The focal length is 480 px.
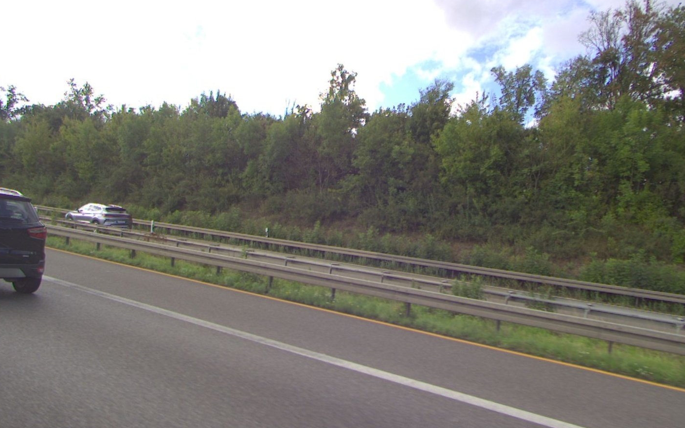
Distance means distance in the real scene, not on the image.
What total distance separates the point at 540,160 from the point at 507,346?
1979 cm

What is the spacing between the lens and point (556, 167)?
25164mm

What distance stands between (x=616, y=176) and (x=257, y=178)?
2376cm

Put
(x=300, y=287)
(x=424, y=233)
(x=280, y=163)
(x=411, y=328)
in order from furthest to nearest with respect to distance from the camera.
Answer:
(x=280, y=163) → (x=424, y=233) → (x=300, y=287) → (x=411, y=328)

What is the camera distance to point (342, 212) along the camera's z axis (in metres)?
30.9

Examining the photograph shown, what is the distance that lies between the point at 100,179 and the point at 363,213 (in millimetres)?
24900

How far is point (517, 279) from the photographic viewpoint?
2228 cm

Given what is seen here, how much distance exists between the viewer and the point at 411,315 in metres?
10.5

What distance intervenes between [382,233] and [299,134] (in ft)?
40.8

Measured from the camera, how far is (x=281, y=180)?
3543 centimetres

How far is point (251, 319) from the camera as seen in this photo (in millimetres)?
8287

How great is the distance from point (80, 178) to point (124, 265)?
3916cm

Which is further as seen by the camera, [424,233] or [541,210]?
[424,233]

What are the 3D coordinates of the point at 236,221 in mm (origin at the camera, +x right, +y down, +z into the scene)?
(-7055, 517, 32293)

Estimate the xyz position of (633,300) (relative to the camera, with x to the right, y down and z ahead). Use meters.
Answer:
(11.99, 3.41, 19.30)

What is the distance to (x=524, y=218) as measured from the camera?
24.6 m

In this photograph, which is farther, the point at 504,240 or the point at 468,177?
the point at 468,177

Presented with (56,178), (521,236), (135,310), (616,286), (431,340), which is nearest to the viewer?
(135,310)

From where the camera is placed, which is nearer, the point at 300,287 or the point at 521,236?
the point at 300,287

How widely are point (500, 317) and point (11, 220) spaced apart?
26.9 feet

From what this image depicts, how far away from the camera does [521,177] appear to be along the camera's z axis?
2602 cm

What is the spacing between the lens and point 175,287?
11.2m

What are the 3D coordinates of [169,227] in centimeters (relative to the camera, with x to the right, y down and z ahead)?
(-1252, 99, 3503)
